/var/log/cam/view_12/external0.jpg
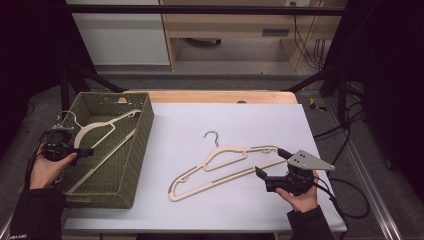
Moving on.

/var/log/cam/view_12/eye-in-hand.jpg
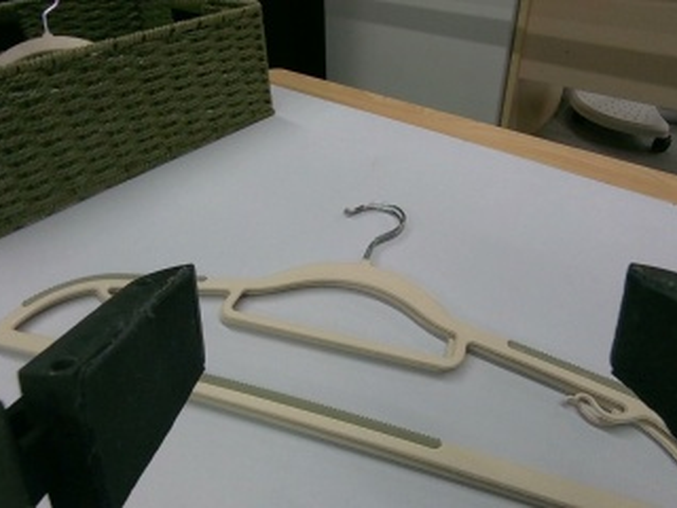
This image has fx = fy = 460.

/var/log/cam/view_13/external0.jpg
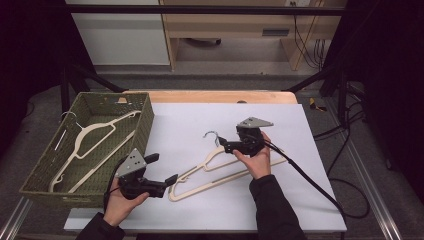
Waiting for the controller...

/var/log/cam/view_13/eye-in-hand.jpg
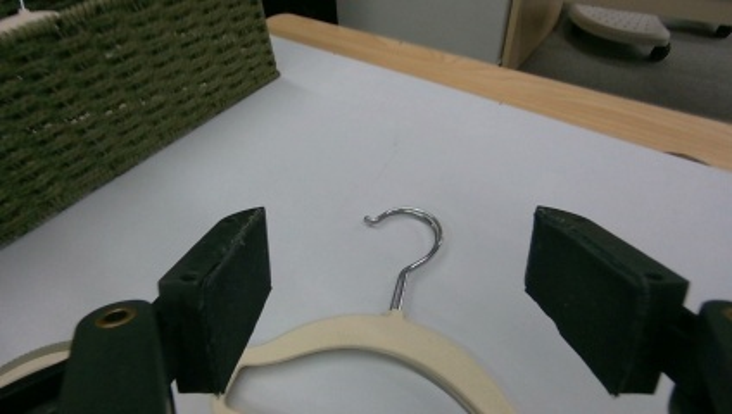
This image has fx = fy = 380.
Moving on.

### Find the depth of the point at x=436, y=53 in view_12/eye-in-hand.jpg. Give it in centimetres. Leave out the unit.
149.8

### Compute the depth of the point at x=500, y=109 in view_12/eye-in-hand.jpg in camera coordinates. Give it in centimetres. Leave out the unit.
148.1

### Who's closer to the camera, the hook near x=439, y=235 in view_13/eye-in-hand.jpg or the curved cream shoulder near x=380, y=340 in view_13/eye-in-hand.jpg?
curved cream shoulder

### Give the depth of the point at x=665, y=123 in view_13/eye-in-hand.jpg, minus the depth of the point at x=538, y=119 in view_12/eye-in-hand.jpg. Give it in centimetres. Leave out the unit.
-141.0

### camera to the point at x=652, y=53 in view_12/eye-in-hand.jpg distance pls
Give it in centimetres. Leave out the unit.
114.9

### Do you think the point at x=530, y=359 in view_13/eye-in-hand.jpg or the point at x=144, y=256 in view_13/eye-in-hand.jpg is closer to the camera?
point at x=530, y=359 in view_13/eye-in-hand.jpg

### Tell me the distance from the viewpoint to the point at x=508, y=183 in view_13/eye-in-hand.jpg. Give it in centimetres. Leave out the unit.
26.8

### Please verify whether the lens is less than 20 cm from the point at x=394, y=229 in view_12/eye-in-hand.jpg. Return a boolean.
false

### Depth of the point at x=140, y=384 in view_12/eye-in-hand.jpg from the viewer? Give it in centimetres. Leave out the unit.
7.3

